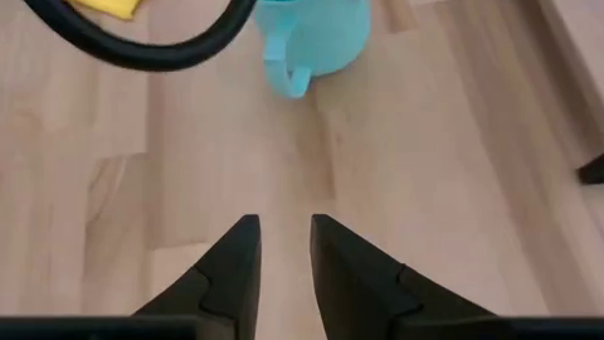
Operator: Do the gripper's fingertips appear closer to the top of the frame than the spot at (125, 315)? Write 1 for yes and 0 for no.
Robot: 1
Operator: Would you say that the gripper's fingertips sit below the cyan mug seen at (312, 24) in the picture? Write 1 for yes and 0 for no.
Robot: 1
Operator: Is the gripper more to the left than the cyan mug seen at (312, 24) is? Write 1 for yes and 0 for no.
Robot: 1
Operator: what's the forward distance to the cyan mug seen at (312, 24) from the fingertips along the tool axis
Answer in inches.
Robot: 7
